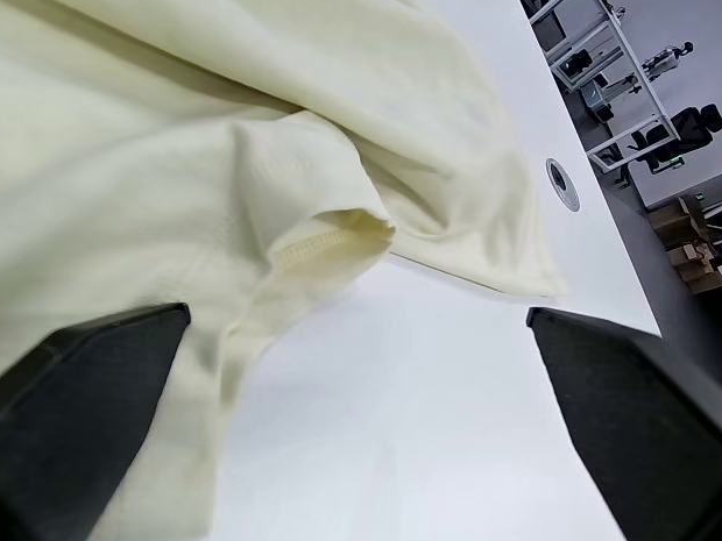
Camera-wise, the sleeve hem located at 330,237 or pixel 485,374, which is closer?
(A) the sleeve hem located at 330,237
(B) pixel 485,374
(A) the sleeve hem located at 330,237
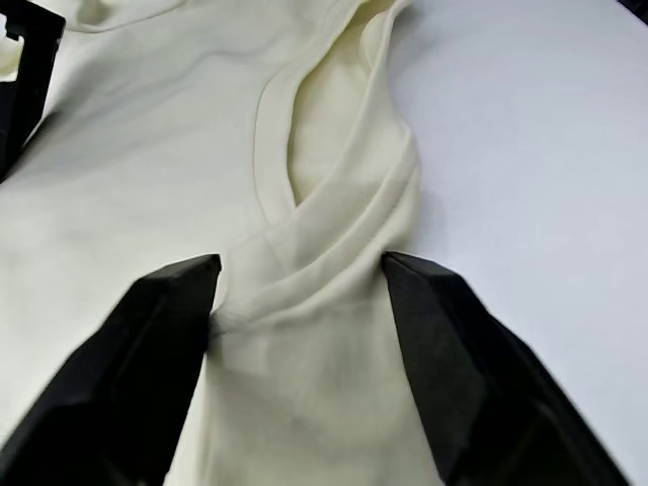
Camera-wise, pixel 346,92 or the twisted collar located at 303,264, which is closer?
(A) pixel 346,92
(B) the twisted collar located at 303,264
(B) the twisted collar located at 303,264
